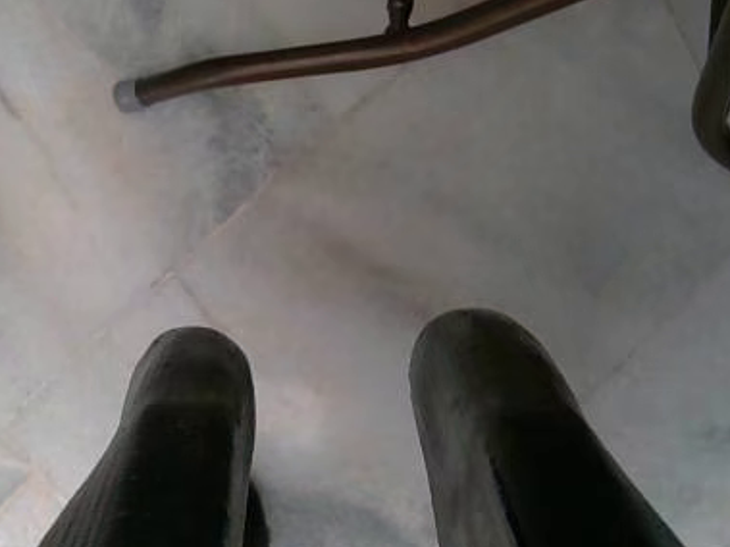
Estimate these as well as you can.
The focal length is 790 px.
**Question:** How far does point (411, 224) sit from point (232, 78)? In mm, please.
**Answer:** ~201 millimetres

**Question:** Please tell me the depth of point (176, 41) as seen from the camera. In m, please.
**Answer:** ~0.656 metres

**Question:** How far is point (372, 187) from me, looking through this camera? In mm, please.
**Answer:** ~681 millimetres

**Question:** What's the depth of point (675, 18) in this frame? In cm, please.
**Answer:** ~76.6 centimetres

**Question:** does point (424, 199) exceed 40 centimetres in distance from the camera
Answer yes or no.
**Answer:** Yes

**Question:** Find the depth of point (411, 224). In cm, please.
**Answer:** ~68.5 centimetres

